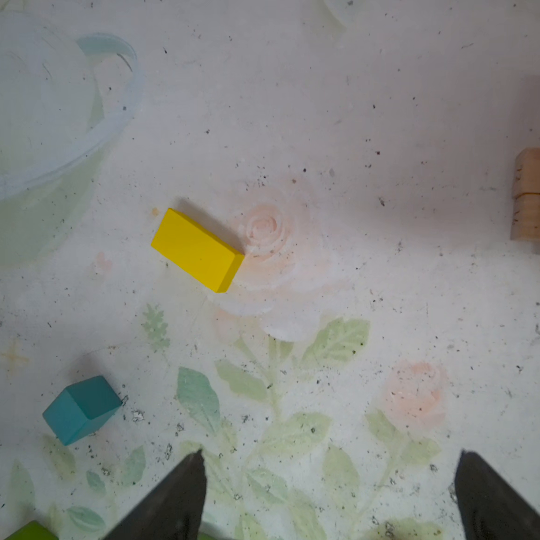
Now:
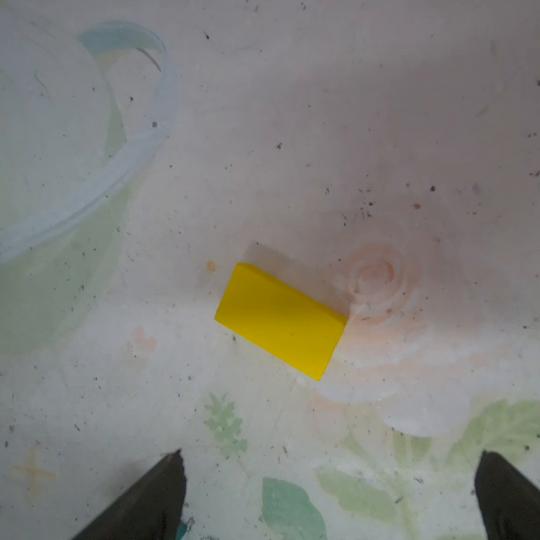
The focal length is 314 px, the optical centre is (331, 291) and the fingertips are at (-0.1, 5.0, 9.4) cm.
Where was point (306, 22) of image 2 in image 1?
[232, 49]
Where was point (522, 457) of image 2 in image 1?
[350, 358]
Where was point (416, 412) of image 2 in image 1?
[285, 324]
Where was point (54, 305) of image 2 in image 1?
[41, 232]
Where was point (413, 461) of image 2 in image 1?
[280, 358]
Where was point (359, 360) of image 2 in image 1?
[250, 285]
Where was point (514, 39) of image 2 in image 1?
[360, 76]
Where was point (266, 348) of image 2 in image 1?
[189, 272]
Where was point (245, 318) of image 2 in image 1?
[172, 246]
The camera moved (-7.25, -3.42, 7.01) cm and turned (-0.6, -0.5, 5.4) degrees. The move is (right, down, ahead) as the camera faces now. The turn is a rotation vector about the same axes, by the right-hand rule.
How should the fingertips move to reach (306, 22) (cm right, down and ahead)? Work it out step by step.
In image 1: (232, 49)
Lens distortion: small
With the camera's turn undone = (232, 49) rotated by (0.6, 0.5, -5.4) degrees = (212, 55)
Parallax in x = 212 - 306 = -94 px
Pixels from centre = 212 - 331 = -119 px
Depth = (focal length * move right - pixels from centre * move ahead) / parallax = (314 * (-7.25) - (-119) * 7.01) / (-94) = (-2276.5 - (-834.19)) / (-94) = -1442.31 / (-94) = 15.3 cm
Right of the camera: about -1.2 cm
Down from the camera: about -12.3 cm
From the fingertips = (right, down, depth) - fingertips = (-1.2, -12.3, 15.3) - (-0.1, 5.0, 9.4) = (-1.1, -17.3, 5.9) cm
Between the fingers? no
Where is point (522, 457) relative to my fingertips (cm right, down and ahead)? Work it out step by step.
In image 1: (350, 358)
Lens distortion: small
With the camera's turn undone = (350, 358) rotated by (0.6, 0.5, -5.4) degrees = (359, 352)
Parallax in x = 359 - 522 = -163 px
Pixels from centre = 359 - 331 = 28 px
Depth = (focal length * move right - pixels from centre * move ahead) / parallax = (314 * (-7.25) - 28 * 7.01) / (-163) = (-2276.5 - 196.28) / (-163) = -2472.78 / (-163) = 15.2 cm
Right of the camera: about 9.3 cm
Down from the camera: about 7.5 cm
From the fingertips = (right, down, depth) - fingertips = (9.3, 7.5, 15.2) - (-0.1, 5.0, 9.4) = (9.4, 2.5, 5.8) cm
Between the fingers? no
